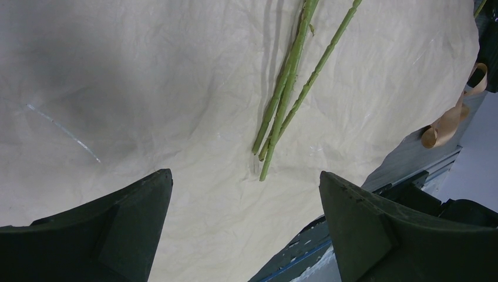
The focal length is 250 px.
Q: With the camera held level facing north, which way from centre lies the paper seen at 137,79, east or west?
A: west
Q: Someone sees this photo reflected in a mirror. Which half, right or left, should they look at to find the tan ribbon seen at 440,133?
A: left
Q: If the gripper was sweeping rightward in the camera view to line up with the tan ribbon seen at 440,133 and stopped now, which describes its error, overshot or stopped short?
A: stopped short
